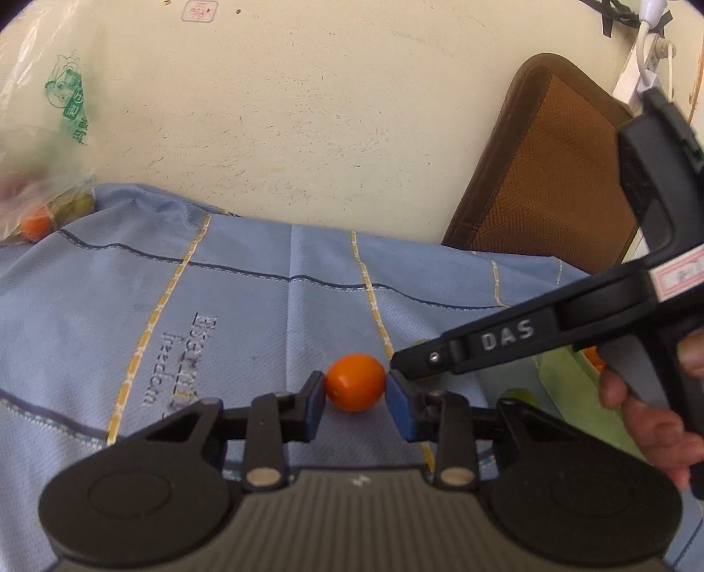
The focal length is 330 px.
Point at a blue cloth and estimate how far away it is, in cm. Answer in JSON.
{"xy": [247, 317], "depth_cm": 20.5}
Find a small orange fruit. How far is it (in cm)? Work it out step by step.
Pixel: (355, 382)
Endpoints: (331, 402), (380, 363)
Size in pixels = √((380 - 331)² + (402 - 363)²) = 63 px
Physical size ≈ 3.0 cm
Distance from the camera = focal length · physical size / size in pixels = 330 · 3.0 / 63 = 15.7 cm
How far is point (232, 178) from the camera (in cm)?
30.0
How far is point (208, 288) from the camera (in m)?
0.217
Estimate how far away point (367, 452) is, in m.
0.149
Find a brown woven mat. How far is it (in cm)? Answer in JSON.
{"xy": [541, 176], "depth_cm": 32.7}
